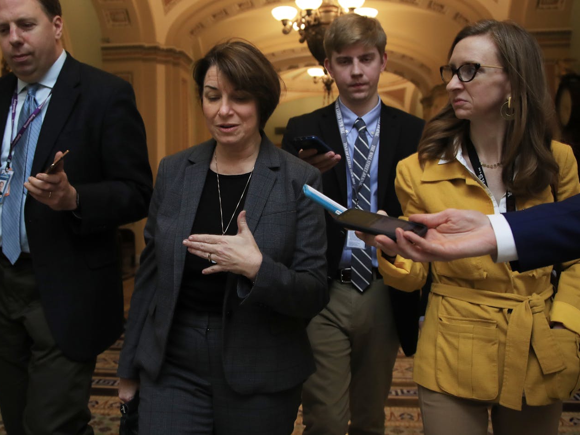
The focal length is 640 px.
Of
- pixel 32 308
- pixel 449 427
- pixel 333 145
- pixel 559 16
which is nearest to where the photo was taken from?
pixel 449 427

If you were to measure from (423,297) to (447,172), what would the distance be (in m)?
0.57

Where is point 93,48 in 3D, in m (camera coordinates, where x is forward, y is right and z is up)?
(10.21, -3.17, 2.72)

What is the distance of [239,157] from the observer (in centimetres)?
214

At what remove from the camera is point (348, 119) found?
2.81m

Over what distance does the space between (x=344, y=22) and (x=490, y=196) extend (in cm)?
116

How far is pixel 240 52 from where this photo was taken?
80.6 inches

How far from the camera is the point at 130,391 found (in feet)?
6.86

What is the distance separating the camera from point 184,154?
86.9 inches

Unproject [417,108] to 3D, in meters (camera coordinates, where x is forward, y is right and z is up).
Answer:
(20.81, 4.14, 3.53)

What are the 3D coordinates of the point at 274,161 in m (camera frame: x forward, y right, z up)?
(2.10, -0.05, 0.19)

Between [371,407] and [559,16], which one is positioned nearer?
[371,407]

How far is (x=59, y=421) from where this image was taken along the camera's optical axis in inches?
88.9

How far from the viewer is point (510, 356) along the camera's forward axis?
1.87 m

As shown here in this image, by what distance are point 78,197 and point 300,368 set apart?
0.99m

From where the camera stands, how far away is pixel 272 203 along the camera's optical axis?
201 cm

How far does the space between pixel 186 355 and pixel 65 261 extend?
0.67m

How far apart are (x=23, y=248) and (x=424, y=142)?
1491 mm

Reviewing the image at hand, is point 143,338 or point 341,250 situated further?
point 341,250

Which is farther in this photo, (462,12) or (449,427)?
(462,12)

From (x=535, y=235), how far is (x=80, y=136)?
167 centimetres

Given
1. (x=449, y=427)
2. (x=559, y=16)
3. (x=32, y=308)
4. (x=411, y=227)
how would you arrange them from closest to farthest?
(x=411, y=227)
(x=449, y=427)
(x=32, y=308)
(x=559, y=16)

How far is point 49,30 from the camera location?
7.98ft
